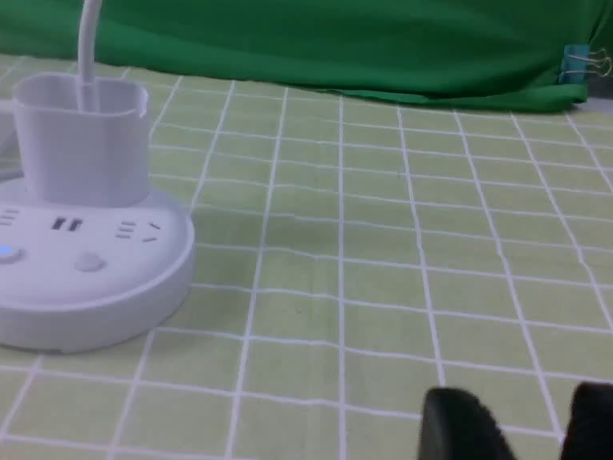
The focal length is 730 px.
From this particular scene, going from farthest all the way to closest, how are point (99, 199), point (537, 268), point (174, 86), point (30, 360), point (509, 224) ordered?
point (174, 86), point (509, 224), point (537, 268), point (99, 199), point (30, 360)

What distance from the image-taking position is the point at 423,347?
1.248 feet

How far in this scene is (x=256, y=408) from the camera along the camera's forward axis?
0.33m

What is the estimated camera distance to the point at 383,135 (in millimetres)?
600

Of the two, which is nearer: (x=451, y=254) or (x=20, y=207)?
(x=20, y=207)

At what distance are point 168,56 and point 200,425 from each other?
0.43m

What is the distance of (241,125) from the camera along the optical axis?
1.939ft

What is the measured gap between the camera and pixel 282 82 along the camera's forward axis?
672 mm

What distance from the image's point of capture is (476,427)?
0.10m

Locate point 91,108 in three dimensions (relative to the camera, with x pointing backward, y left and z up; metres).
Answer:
(-0.395, 0.118, 0.067)

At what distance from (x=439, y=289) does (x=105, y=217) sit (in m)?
0.19

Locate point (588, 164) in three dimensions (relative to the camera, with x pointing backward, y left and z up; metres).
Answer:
(-0.589, -0.220, 0.051)

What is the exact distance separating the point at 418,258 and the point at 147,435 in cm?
20.9

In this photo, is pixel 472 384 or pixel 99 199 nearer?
pixel 472 384

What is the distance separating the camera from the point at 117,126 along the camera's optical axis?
378mm

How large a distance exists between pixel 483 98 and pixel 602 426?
0.59 meters

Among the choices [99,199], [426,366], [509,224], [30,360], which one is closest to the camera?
[30,360]

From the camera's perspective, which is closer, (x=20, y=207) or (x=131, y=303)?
(x=131, y=303)

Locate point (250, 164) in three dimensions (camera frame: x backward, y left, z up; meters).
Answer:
(-0.534, 0.041, 0.048)

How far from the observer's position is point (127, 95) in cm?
40.2

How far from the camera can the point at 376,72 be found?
0.67m

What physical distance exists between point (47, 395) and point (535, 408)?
0.23 metres

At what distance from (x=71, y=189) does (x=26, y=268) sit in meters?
0.06
